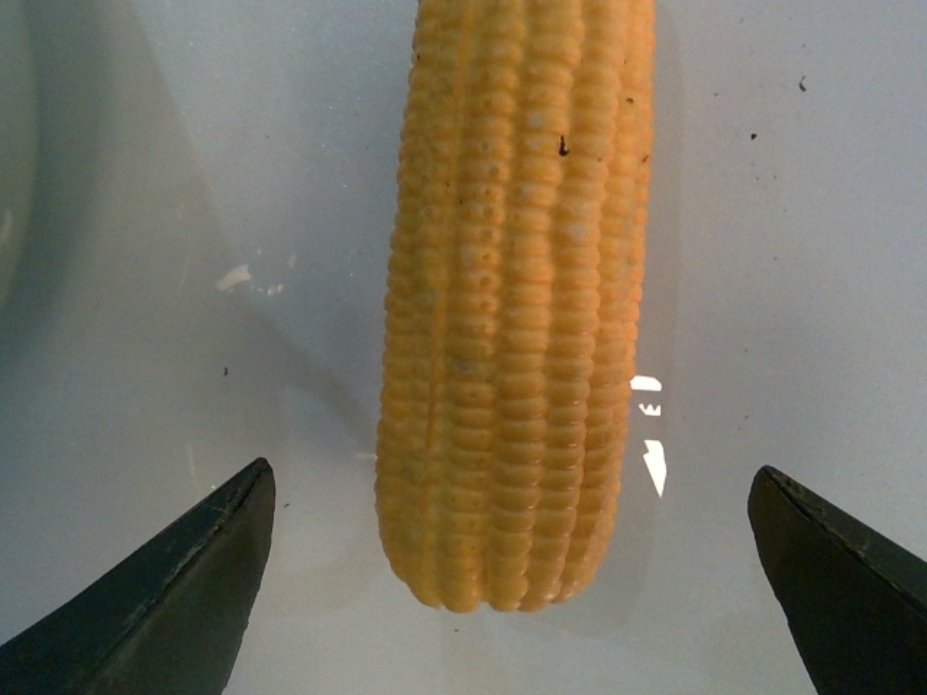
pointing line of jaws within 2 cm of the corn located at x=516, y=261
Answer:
No.
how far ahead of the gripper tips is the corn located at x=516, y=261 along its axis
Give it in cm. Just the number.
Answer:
1.4
